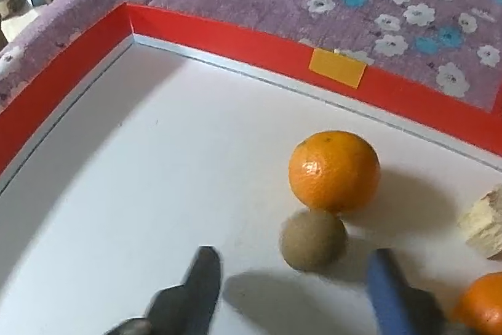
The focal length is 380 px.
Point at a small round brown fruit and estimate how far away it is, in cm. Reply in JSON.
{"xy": [314, 241], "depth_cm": 12.3}
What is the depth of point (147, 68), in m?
0.186
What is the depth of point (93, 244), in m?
0.132
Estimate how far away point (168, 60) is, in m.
0.191
